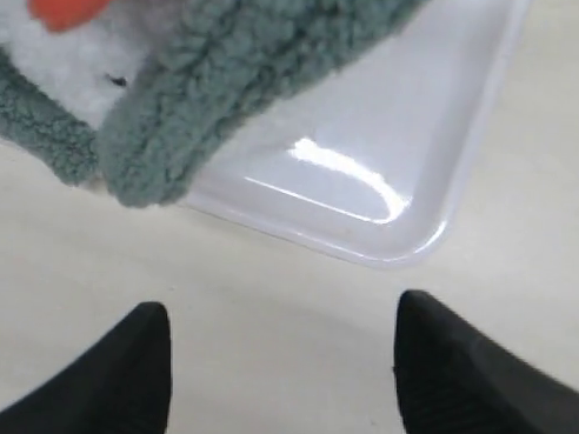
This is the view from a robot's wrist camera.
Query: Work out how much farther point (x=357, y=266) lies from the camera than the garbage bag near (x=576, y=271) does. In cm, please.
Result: No garbage bag in this image
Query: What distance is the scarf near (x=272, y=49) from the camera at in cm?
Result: 11.0 cm
